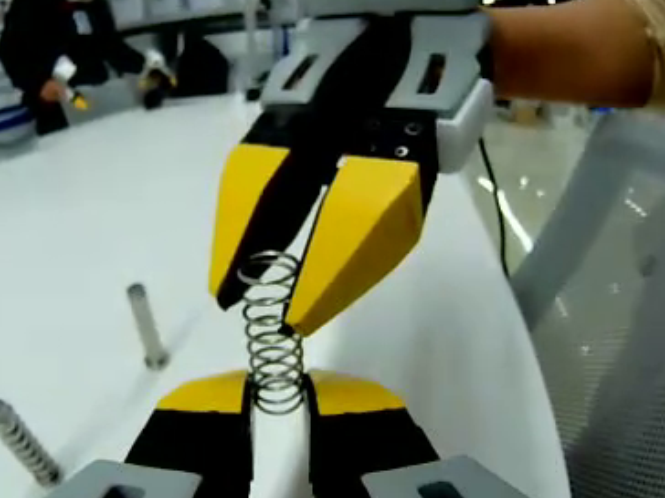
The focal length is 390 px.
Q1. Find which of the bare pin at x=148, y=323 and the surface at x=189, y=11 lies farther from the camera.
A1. surface at x=189, y=11

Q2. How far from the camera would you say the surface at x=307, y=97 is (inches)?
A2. 4.8

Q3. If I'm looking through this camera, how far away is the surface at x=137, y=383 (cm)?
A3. 20.4

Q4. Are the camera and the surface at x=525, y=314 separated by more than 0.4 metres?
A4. No.

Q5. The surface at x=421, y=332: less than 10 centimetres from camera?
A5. No.

